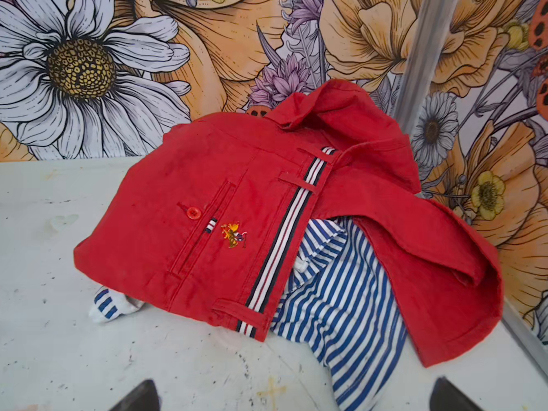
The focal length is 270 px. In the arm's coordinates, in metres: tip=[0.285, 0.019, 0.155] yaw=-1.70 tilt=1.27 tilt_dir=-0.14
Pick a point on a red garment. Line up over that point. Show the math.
Red garment: pixel (206, 216)
Spot straight below the gripper: below the picture
Offset right in the picture ~ -0.090 m
Offset up in the picture ~ 0.195 m
Picture right, in the arm's axes = (cos(yaw), sin(yaw)) = (cos(-1.70), sin(-1.70)) = (-0.129, -0.992)
Picture up, in the arm's axes = (-sin(yaw), cos(yaw)) = (0.992, -0.129)
Move = offset right * picture right + offset up * picture up = -0.090 * (-0.129, -0.992) + 0.195 * (0.992, -0.129) = (0.205, 0.064) m
Goal = tip + move = (0.285, 0.019) + (0.205, 0.064) = (0.490, 0.083) m
Length of the move = sqrt(0.205**2 + 0.064**2) = 0.215 m
Lined up to begin with (within 0.02 m)? 0.215 >= 0.02, so no
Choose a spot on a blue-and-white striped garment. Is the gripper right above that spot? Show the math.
Blue-and-white striped garment: pixel (332, 302)
Spot straight below the gripper: below the picture
Offset right in the picture ~ 0.047 m
Offset up in the picture ~ 0.127 m
Picture right, in the arm's axes = (cos(yaw), sin(yaw)) = (cos(-1.70), sin(-1.70)) = (-0.129, -0.992)
Picture up, in the arm's axes = (-sin(yaw), cos(yaw)) = (0.992, -0.129)
Move = offset right * picture right + offset up * picture up = 0.047 * (-0.129, -0.992) + 0.127 * (0.992, -0.129) = (0.120, -0.063) m
Goal = tip + move = (0.285, 0.019) + (0.120, -0.063) = (0.405, -0.044) m
Length of the move = sqrt(0.120**2 + (-0.063)**2) = 0.136 m
Lined up (within 0.02 m)? 0.136 >= 0.02, so no
